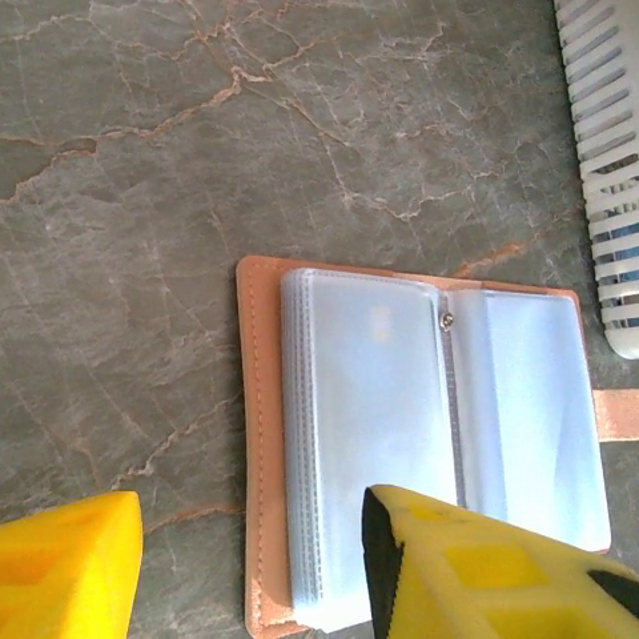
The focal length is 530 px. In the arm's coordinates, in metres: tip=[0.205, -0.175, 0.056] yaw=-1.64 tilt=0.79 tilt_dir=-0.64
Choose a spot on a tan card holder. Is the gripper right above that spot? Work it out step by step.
Tan card holder: pixel (629, 413)
Going straight down, the gripper lands at: (161, 486)
Offset right in the picture ≈ 0.212 m
Offset up in the picture ≈ 0.018 m
Picture right, in the arm's axes = (cos(yaw), sin(yaw)) = (cos(-1.64), sin(-1.64)) = (-0.069, -0.998)
Picture up, in the arm's axes = (-sin(yaw), cos(yaw)) = (0.998, -0.069)
Move = offset right × picture right + offset up × picture up = 0.212 × (-0.069, -0.998) + 0.018 × (0.998, -0.069) = (0.003, -0.213) m
New position = tip + move = (0.205, -0.175) + (0.003, -0.213) = (0.208, -0.388) m
Length of the move = √(0.003² + (-0.213)²) = 0.213 m
Lined up (within 0.02 m)? 0.213 ≥ 0.02, so no
